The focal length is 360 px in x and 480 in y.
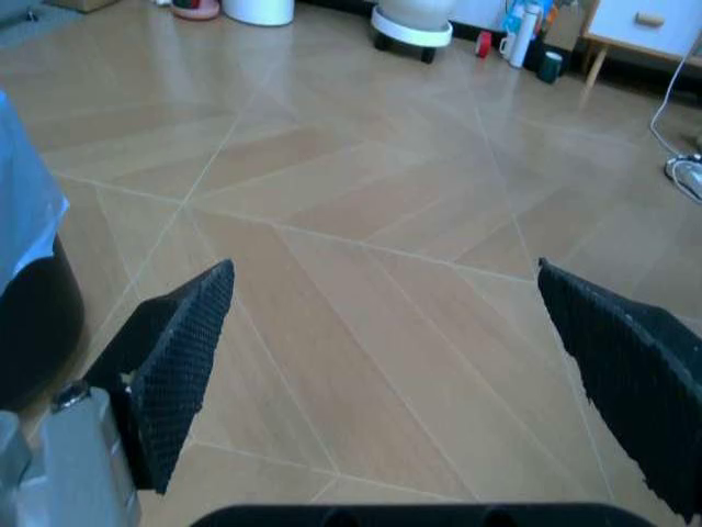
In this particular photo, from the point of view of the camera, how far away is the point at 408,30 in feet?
5.202

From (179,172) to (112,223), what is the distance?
189 millimetres

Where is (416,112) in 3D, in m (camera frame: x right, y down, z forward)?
(0.252, -0.421, 1.303)

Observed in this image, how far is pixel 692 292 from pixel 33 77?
74.00 inches

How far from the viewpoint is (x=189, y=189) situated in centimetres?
83.4

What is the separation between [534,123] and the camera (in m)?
1.401

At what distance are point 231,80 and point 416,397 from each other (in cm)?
106.6

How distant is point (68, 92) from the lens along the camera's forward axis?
40.97 inches

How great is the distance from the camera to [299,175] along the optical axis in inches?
37.01

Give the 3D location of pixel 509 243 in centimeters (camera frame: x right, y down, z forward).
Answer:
(40.5, -4.2, 88.8)

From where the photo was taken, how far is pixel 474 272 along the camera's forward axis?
798 mm

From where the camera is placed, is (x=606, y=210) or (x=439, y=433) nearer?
(x=439, y=433)

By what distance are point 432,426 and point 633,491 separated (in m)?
0.317

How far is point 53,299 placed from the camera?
18.72 inches

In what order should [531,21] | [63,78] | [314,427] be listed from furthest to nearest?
[531,21] → [63,78] → [314,427]

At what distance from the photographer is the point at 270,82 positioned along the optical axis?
1.280 metres

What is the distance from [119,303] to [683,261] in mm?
1346

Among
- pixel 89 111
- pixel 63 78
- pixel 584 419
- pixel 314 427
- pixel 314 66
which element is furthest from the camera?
pixel 314 66

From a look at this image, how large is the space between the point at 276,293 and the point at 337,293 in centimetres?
11.7

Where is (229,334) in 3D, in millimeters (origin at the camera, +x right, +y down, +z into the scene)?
(-202, 88, 610)

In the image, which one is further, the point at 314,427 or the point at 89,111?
the point at 89,111

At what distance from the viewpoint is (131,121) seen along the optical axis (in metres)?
0.988
